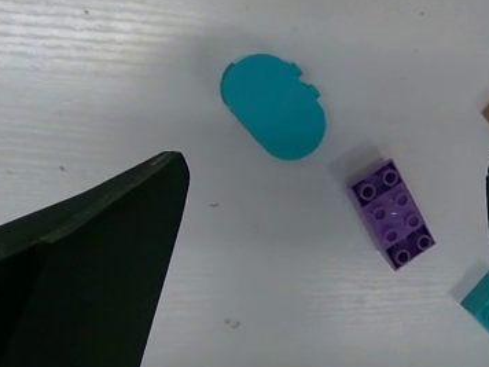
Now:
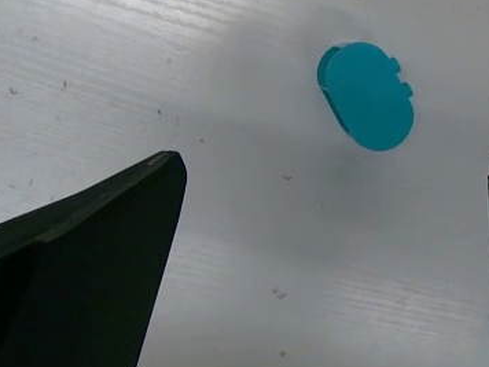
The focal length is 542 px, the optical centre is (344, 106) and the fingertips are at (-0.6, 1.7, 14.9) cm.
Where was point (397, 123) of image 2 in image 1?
[310, 127]
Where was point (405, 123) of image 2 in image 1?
[319, 125]
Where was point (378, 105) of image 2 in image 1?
[287, 113]
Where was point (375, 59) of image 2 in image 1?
[274, 68]
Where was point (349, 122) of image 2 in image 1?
[262, 136]
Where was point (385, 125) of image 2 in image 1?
[298, 132]
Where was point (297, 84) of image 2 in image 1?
[203, 109]
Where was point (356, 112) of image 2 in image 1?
[267, 125]
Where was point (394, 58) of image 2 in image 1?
[293, 62]
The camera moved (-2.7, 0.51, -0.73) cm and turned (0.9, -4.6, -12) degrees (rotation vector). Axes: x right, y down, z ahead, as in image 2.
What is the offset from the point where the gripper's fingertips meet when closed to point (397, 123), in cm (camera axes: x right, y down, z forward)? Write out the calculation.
In image 1: (310, 127)
Lens distortion: small
Without the rotation = (310, 127) rotated by (-0.9, 4.6, 12) degrees = (349, 132)
Parallax in x = 349 - 397 = -48 px
Pixels from centre = 349 - 344 = 5 px
Depth = (focal length * move right - pixels from centre * move ahead) / parallax = (542 * (-2.7) - 5 * (-0.73)) / (-48) = (-1463.4 - (-3.65)) / (-48) = -1459.75 / (-48) = 30.4 cm
Right of the camera = (x - centre x) * depth / focal length = (397 - 344) * 30.4 / 542 = 3.0 cm
Down from the camera = (y - centre y) * depth / focal length = (123 - 106) * 30.4 / 542 = 1.0 cm
Offset = (right, down, depth) - fingertips = (3.0, 1.0, 30.4) - (-0.6, 1.7, 14.9) = (3.6, -0.7, 15.5) cm
Would closing now pinch that exact spot? no
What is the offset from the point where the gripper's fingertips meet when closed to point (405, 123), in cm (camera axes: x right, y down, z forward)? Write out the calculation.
In image 1: (319, 125)
Lens distortion: small
Without the rotation = (319, 125) rotated by (-0.9, 4.6, 12) degrees = (358, 132)
Parallax in x = 358 - 405 = -47 px
Pixels from centre = 358 - 344 = 14 px
Depth = (focal length * move right - pixels from centre * move ahead) / parallax = (542 * (-2.7) - 14 * (-0.73)) / (-47) = (-1463.4 - (-10.22)) / (-47) = -1453.18 / (-47) = 30.9 cm
Right of the camera = (x - centre x) * depth / focal length = (405 - 344) * 30.9 / 542 = 3.5 cm
Down from the camera = (y - centre y) * depth / focal length = (123 - 106) * 30.9 / 542 = 1.0 cm
Offset = (right, down, depth) - fingertips = (3.5, 1.0, 30.9) - (-0.6, 1.7, 14.9) = (4.1, -0.7, 16.0) cm
Would closing now pinch that exact spot? no
